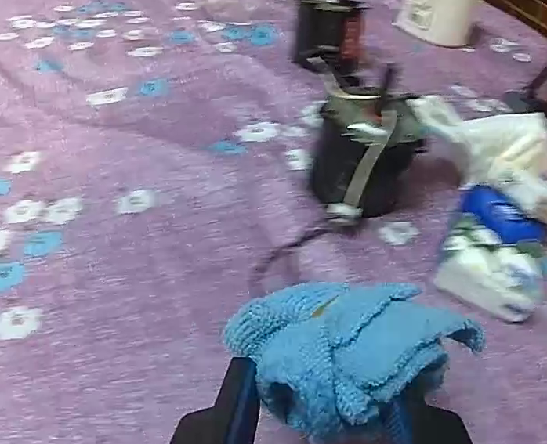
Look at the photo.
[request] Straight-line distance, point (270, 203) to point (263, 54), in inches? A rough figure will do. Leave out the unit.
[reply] 7
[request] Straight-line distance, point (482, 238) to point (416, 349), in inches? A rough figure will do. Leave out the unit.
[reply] 6
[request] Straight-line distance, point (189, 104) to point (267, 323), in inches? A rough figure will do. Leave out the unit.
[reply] 10
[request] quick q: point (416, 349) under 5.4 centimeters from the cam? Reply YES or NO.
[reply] NO
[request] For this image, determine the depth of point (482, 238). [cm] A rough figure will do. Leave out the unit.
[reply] 23
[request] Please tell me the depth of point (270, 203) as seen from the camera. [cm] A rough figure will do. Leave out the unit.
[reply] 26
